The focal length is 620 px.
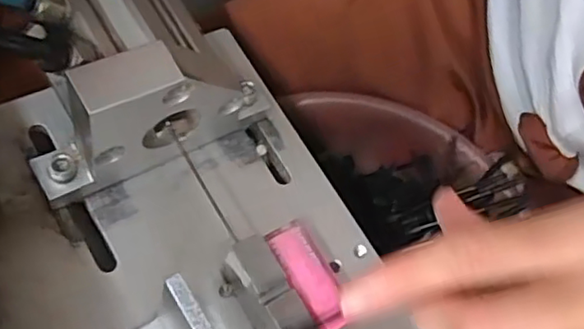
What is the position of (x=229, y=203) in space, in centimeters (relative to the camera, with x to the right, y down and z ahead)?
(-2.9, 1.8, 28.7)

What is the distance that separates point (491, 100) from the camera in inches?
19.12

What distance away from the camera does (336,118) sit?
534mm

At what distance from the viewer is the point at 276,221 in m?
0.29

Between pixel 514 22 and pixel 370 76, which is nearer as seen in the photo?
pixel 514 22

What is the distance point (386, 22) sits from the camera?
1.598ft

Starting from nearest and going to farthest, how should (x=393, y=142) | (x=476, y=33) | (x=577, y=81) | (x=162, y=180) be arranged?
(x=162, y=180)
(x=577, y=81)
(x=476, y=33)
(x=393, y=142)

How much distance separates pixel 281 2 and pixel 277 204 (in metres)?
0.27

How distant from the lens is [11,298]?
0.25 meters

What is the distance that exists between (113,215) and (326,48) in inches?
11.11

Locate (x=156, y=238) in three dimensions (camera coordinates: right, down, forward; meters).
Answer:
(-0.059, 0.032, 0.273)

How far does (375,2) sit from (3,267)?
340 mm

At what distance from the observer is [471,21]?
46.9 cm

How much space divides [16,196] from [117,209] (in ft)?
0.14

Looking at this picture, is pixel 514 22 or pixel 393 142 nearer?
pixel 514 22

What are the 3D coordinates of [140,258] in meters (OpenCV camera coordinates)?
(-0.065, 0.040, 0.266)

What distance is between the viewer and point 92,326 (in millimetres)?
249

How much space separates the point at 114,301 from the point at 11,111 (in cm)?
10.0

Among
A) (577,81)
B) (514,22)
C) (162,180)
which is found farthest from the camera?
(514,22)

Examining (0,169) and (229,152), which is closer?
(0,169)

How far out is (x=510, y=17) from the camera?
416 mm

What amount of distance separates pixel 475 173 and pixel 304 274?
278 mm

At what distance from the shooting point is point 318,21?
49.9 centimetres
